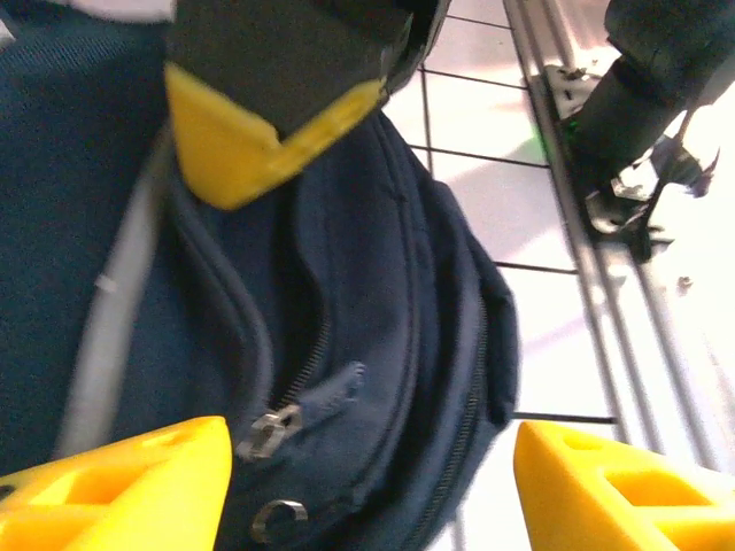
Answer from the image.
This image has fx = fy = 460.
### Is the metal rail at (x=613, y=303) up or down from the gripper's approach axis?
down

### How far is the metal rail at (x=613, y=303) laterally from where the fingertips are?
right: 16.2 cm

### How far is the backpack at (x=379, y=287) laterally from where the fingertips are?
right: 0.3 cm

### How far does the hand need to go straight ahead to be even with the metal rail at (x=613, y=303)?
about 19.2 cm

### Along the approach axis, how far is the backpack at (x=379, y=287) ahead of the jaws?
about 8.4 cm

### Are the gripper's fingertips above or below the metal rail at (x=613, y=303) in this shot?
below

